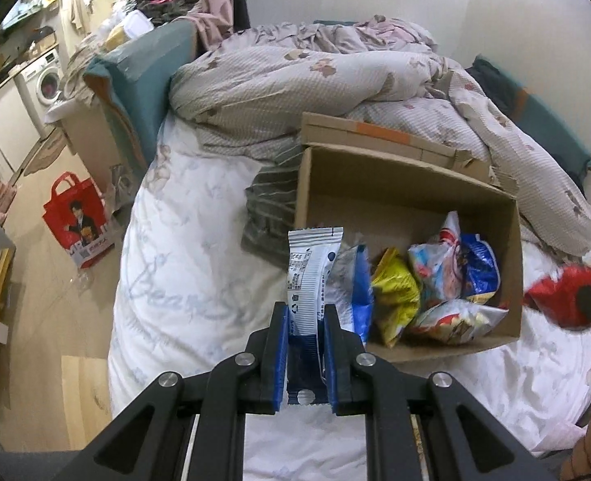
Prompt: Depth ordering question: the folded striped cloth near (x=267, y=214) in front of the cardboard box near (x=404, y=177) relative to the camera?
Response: No.

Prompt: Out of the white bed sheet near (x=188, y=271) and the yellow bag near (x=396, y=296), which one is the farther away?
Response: The white bed sheet.

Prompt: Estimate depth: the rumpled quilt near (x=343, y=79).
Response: Approx. 36 centimetres.

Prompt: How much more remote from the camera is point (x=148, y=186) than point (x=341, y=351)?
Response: Approx. 31 centimetres.

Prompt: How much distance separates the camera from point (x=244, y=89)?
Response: Approx. 38 centimetres.

